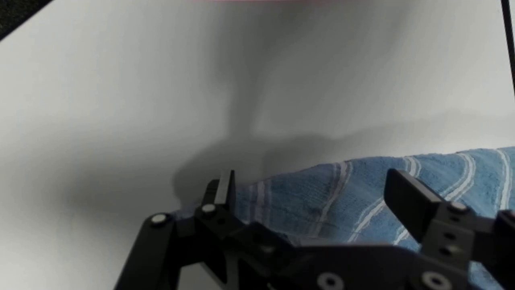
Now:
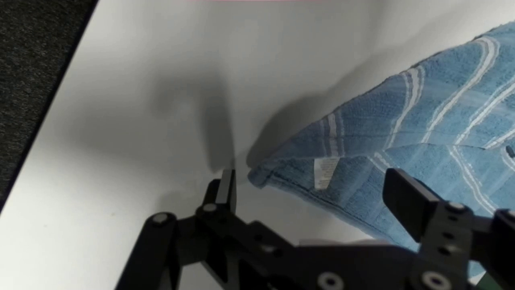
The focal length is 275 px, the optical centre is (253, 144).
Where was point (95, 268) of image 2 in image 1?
out of view
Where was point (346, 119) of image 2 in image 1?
[265, 192]
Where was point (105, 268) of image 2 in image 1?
out of view
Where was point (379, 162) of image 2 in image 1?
hidden
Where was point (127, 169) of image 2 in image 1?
[16, 171]
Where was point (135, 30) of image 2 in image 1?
[77, 48]
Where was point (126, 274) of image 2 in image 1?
on the gripper
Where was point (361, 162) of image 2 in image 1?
hidden
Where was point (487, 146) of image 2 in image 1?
hidden
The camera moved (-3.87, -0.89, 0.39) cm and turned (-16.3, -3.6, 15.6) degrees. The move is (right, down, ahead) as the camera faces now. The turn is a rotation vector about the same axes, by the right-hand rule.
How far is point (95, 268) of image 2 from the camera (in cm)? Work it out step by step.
In image 1: out of view, so can't triangulate
Depth by eye ≈ 14.7 cm
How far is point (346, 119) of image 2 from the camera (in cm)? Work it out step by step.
In image 1: (265, 192)
Lens distortion: small
Corrected for the turn = (265, 192) rotated by (16.3, 3.6, -15.6) degrees = (284, 107)
Disparity in x = 284 - 346 = -62 px
Pixels from centre = 284 - 253 = 31 px
Depth = (focal length * move right - pixels from centre * move ahead) / disparity = (275 * (-3.87) - 31 * 0.39) / (-62) = (-1064.25 - 12.09) / (-62) = -1076.34 / (-62) = 17.4 cm
